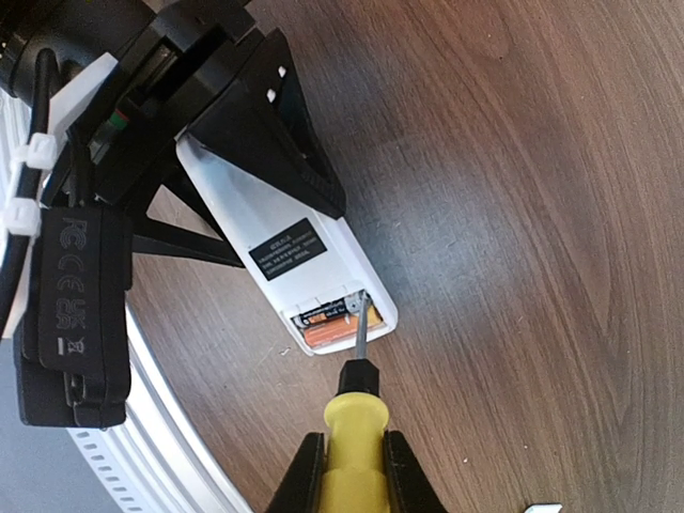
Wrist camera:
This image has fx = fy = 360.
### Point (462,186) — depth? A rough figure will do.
19 centimeters

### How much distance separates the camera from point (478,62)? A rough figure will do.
18 centimeters

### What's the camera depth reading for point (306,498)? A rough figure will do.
6 centimeters

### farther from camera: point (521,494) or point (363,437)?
point (521,494)

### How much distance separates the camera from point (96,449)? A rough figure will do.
21 centimeters

